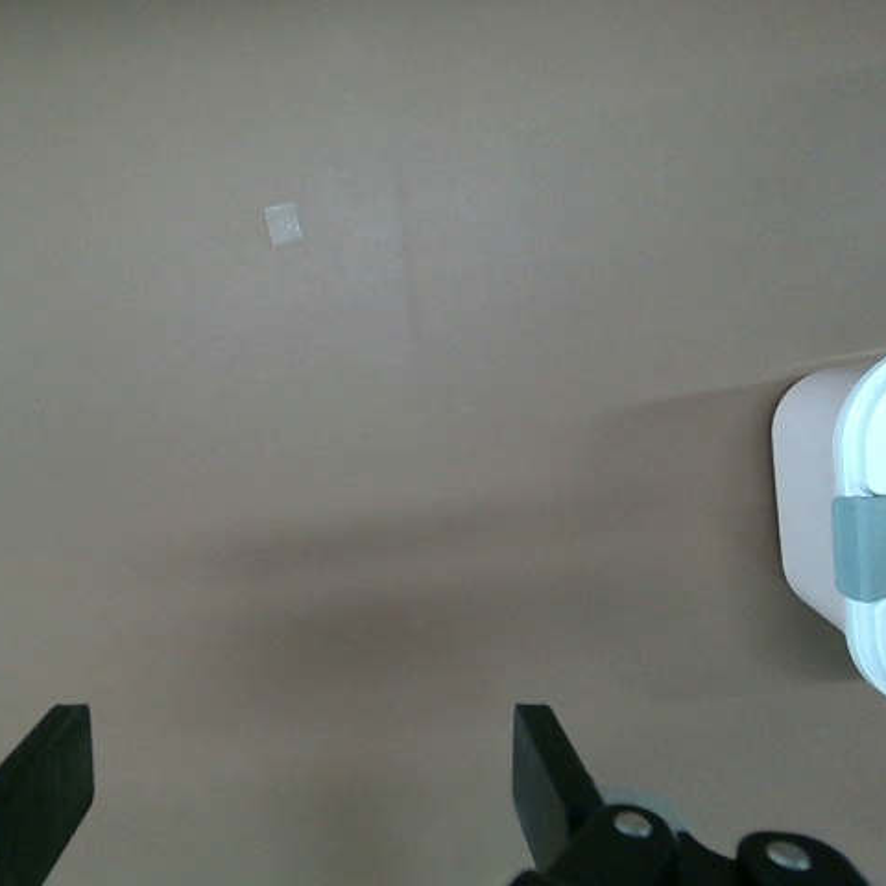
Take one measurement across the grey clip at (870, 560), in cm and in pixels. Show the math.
True span ≈ 6.4 cm
Edge pixels: (867, 497), (872, 601)
Apparent span = √((872 − 867)² + (601 − 497)²) = 104 px
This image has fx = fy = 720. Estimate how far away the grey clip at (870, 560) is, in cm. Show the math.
Depth = focal length × true span ÷ apparent span = 720 × 6.4 ÷ 104 = 44.3 cm
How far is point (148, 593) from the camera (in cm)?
62.3
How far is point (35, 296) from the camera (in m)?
0.587
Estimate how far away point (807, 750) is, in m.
0.616
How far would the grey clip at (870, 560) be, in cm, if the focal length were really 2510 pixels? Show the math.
Depth = focal length × true span ÷ apparent span = 2510 × 6.4 ÷ 104 = 154.5 cm
